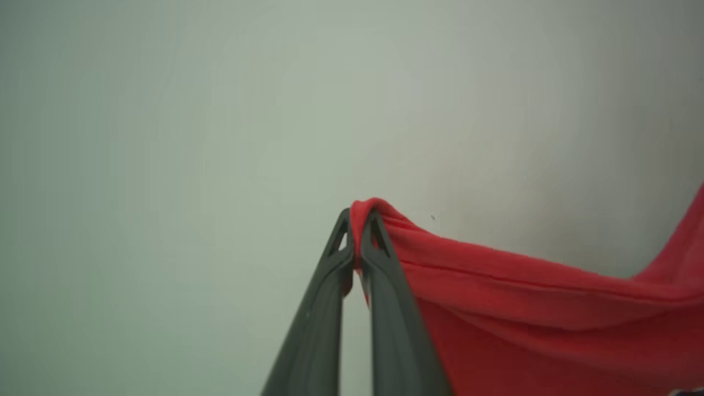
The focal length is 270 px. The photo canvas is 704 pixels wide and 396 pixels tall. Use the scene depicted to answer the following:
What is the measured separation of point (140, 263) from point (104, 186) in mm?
129

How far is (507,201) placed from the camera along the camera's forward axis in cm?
42.2

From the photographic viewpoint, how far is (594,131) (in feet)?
1.402

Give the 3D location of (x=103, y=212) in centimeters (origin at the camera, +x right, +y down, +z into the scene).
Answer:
(-37.2, 3.3, 39.3)

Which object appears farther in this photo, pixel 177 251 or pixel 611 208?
pixel 611 208

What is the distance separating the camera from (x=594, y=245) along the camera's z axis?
0.447 metres

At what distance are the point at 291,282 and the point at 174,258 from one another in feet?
0.588

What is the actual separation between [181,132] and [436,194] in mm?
398

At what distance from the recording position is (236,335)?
40.3 cm

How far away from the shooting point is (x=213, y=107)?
39.8 centimetres

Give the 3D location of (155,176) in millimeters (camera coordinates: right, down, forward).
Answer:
(-290, -22, 396)

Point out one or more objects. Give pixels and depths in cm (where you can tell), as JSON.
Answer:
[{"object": "basketball jersey", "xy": [522, 308]}, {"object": "pale wall", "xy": [165, 137], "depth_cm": 39.5}]

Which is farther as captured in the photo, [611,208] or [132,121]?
[611,208]

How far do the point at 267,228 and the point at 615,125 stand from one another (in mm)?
600

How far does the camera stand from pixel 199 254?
40.1cm

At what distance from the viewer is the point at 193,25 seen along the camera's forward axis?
16.20 inches

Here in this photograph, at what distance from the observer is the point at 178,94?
39.6 centimetres
